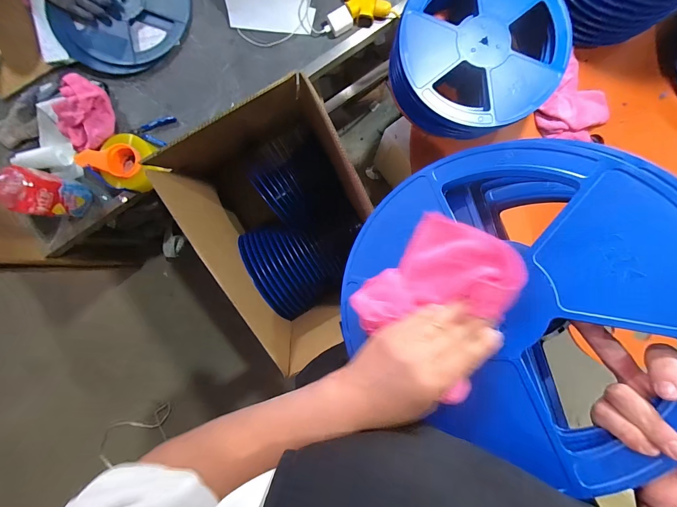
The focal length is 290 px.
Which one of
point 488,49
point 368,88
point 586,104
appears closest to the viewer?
point 488,49

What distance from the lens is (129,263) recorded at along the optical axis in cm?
113.8

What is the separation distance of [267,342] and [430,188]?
1.771 ft

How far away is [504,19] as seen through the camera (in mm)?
559

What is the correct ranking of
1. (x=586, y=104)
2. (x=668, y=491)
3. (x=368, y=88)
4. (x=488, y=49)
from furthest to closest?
(x=368, y=88) → (x=586, y=104) → (x=488, y=49) → (x=668, y=491)

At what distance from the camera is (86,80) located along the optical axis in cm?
69.3

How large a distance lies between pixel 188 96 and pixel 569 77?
91.3 centimetres

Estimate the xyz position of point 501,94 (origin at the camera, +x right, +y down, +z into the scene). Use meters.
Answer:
(0.315, -0.307, 0.565)

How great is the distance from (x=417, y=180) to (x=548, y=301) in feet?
0.585

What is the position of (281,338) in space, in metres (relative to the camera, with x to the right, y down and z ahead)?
(-0.156, 0.234, 0.801)

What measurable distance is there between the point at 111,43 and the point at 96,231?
1.519 ft

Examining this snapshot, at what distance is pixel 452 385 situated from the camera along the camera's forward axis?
0.808 feet

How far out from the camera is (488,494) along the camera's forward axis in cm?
19.2

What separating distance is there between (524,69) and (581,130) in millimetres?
250

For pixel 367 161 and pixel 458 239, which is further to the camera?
pixel 367 161

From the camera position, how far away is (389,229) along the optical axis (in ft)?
1.144

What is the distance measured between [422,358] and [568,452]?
14.0 centimetres

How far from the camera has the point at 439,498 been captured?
17.9 centimetres

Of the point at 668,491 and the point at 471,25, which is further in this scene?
the point at 471,25

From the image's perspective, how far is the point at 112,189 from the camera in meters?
0.718

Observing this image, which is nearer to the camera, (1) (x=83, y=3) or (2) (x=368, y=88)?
(1) (x=83, y=3)

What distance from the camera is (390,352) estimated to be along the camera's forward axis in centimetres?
25.5

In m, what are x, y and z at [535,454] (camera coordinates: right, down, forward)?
(0.169, 0.173, 0.251)
